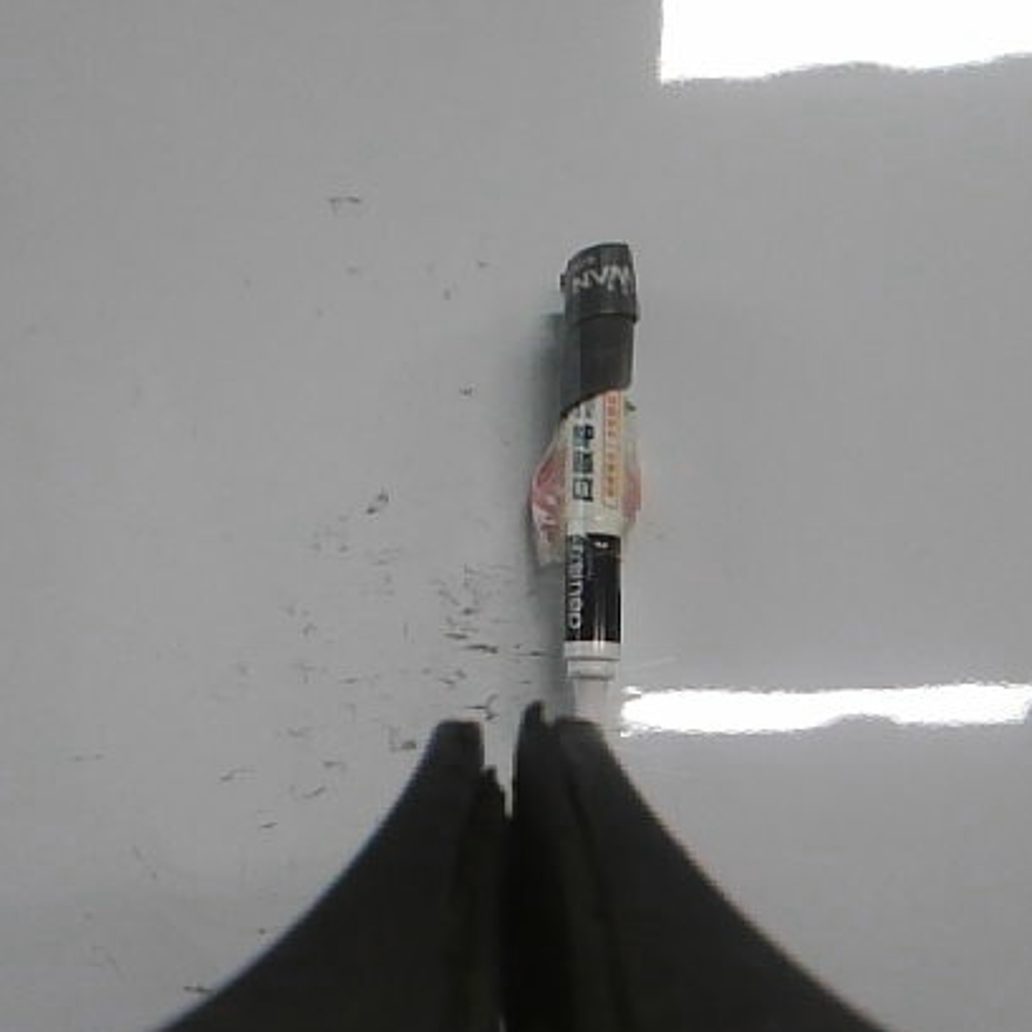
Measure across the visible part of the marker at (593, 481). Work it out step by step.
Actual size ~ 2.0 cm
Opposite edges: (563, 481), (637, 481)
Size in pixels = 637 - 563 = 74 px
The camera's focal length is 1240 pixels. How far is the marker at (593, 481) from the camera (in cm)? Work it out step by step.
Depth = focal length * actual size / size in pixels = 1240 * 2.0 / 74 = 33.5 cm
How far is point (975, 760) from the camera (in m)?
0.329
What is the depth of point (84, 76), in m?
0.376
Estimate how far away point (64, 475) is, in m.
0.353
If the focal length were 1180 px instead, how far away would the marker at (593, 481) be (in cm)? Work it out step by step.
Depth = focal length * actual size / size in pixels = 1180 * 2.0 / 74 = 31.9 cm
